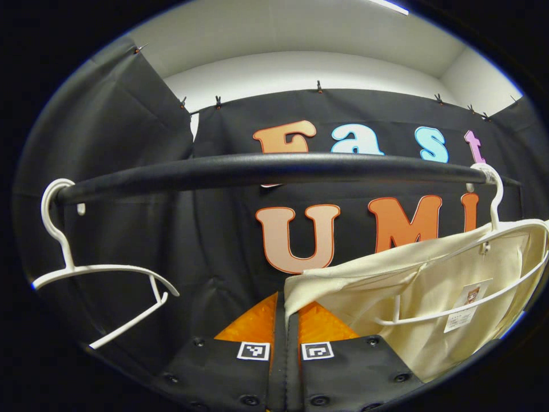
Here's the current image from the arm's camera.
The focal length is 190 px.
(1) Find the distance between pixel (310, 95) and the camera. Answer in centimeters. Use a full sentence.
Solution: From the viewpoint of this photo, pixel (310, 95) is 87.3 centimeters away.
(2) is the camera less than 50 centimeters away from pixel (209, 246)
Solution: No
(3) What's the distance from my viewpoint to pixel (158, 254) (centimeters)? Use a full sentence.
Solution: The camera sees pixel (158, 254) at a depth of 55.2 centimeters.
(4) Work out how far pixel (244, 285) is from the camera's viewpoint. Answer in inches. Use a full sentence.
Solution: Pixel (244, 285) appears at a camera distance of 32.9 inches.
